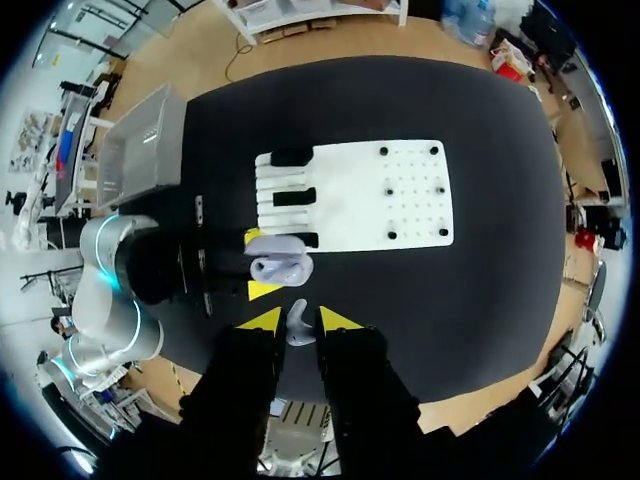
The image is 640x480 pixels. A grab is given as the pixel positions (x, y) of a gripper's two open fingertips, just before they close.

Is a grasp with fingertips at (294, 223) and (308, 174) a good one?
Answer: Yes

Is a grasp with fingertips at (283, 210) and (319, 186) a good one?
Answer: No

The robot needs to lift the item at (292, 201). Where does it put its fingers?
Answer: [[297, 185], [298, 213]]

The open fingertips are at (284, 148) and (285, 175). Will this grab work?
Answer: Yes

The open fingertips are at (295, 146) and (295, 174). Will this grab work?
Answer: Yes

